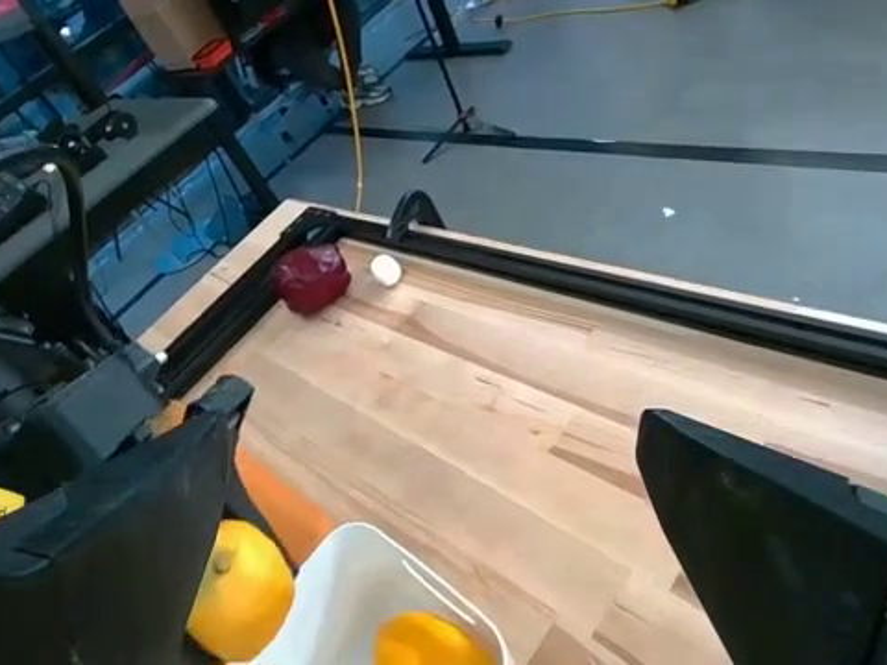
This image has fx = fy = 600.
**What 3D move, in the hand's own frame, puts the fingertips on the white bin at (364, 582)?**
2.9 centimeters to the left / 22.3 centimeters down / 20.2 centimeters forward

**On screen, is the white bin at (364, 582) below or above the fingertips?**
Below

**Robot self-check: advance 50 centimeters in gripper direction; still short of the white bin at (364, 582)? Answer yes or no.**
No

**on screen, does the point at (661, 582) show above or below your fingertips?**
Below

